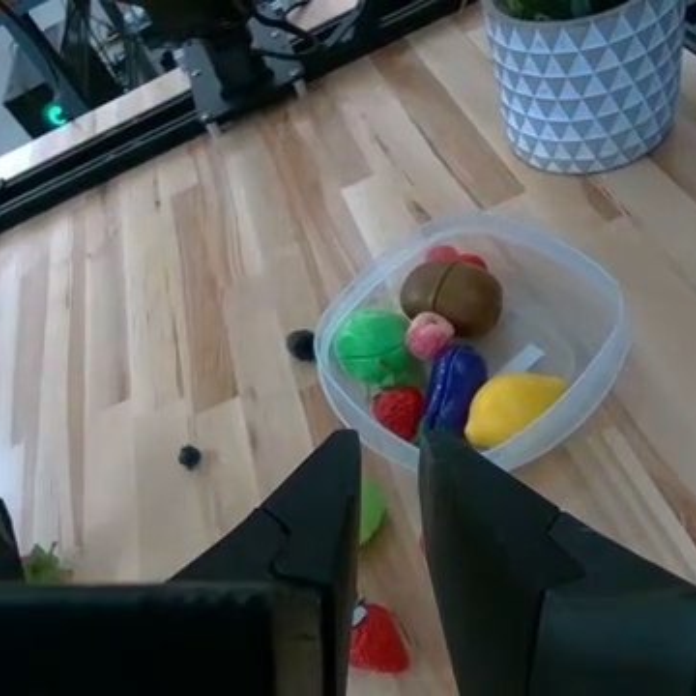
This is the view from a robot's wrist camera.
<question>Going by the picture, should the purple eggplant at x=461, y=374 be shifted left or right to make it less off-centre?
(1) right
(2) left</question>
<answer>(2)</answer>
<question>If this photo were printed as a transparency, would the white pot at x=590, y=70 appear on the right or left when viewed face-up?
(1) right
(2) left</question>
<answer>(1)</answer>
